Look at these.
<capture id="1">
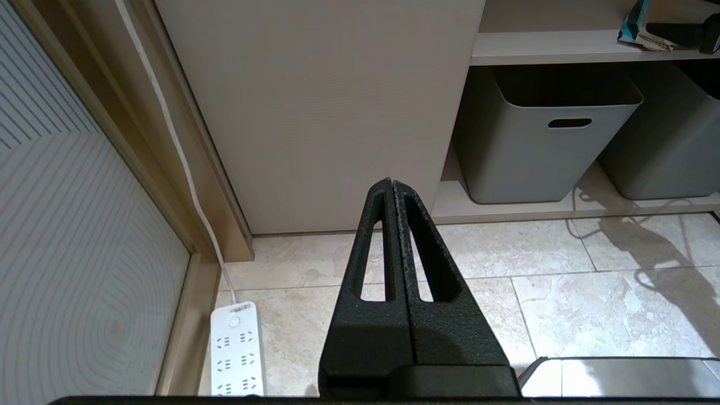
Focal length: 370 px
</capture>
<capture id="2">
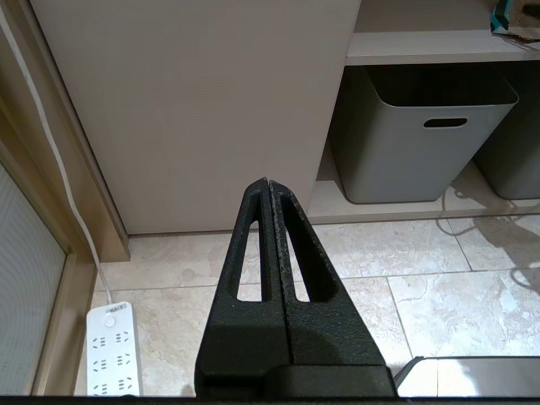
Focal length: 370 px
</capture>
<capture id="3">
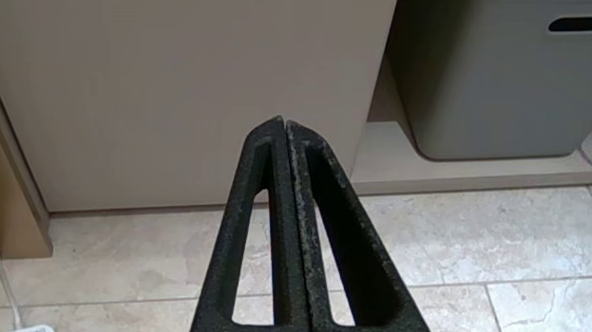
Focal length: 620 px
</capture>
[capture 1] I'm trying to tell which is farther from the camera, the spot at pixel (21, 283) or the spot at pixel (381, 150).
The spot at pixel (381, 150), I'd say.
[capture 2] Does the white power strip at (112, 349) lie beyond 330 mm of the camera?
Yep.
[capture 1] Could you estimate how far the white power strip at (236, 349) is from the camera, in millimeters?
It's about 680 mm away.
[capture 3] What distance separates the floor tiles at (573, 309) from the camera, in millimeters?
823 mm from the camera.
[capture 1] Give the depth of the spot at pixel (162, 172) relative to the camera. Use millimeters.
I'd say 557 mm.
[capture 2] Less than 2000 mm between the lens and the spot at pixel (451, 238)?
Yep.
